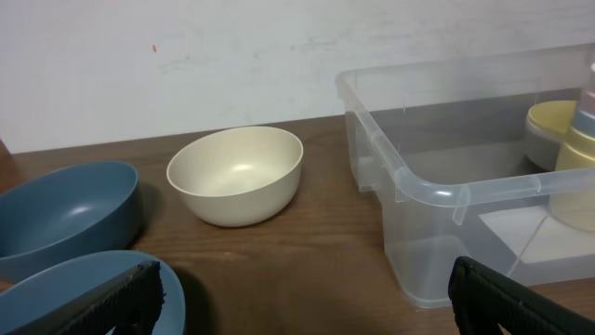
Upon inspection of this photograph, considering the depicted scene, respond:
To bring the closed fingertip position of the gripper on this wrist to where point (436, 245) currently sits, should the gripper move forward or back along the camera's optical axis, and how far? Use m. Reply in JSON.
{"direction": "forward", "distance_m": 0.116}

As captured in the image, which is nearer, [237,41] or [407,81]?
[407,81]

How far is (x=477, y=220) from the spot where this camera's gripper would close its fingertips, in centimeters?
15.4

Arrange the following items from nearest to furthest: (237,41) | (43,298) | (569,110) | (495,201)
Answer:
(495,201) < (43,298) < (569,110) < (237,41)

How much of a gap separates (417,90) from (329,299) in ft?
0.974

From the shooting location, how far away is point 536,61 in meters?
0.402

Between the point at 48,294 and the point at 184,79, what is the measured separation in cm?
41.8

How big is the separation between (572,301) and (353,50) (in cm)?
46.4

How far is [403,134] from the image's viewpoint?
17.50 inches

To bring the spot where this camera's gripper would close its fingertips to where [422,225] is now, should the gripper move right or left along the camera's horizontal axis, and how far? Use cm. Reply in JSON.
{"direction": "right", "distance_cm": 8.5}

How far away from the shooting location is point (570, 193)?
18.6 cm

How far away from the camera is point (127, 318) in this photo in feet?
0.263

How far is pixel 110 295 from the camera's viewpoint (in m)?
0.072

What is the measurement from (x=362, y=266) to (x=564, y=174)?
17.8cm

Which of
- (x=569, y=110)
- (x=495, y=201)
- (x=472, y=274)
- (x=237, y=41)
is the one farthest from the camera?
(x=237, y=41)

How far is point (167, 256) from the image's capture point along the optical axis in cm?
33.2

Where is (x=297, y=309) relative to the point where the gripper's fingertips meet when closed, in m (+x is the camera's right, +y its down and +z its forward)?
(0.000, 0.090, 0.169)

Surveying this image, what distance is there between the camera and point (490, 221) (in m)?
0.197

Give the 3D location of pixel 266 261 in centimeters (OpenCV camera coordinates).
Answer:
(-3.4, 9.6, 31.4)

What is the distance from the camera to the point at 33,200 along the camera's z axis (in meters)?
0.371

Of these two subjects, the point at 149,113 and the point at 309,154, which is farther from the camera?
the point at 149,113

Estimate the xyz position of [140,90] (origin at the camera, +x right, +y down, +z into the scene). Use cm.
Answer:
(-30.0, -14.7, 56.7)

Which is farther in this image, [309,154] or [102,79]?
[102,79]

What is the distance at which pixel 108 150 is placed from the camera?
0.579 metres

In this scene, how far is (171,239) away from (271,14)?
396 mm

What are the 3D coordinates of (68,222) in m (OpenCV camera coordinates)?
(-0.303, 0.072, 0.392)

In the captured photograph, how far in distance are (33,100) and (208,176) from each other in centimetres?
42.2
